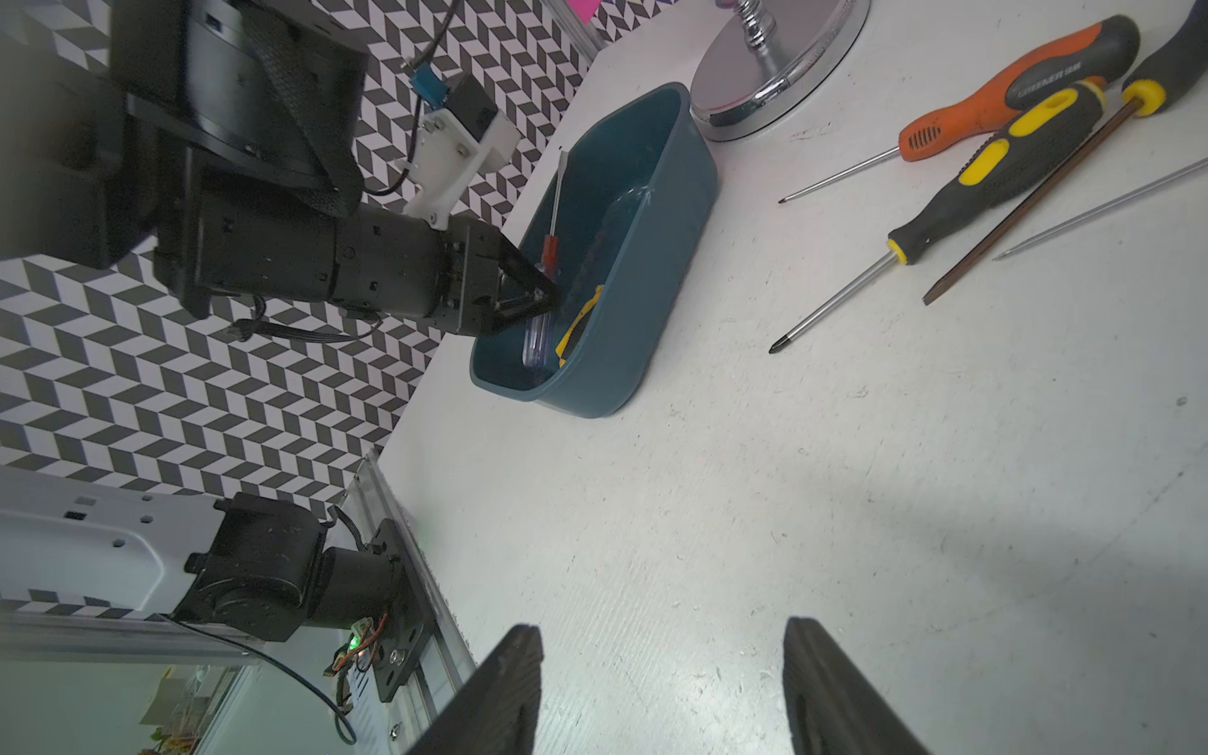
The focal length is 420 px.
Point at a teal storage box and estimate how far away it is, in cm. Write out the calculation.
Pixel: (660, 216)
Edges: (542, 404), (670, 82)
Span in the image = √((670 − 542)² + (404 − 82)²) = 347 px
Actual span ≈ 23.1 cm
Distance from the camera = focal length × actual span ÷ span in the image = 420 × 23.1 ÷ 347 = 28.0 cm
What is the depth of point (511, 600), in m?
0.286
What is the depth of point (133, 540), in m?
0.267
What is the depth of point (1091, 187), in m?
0.166
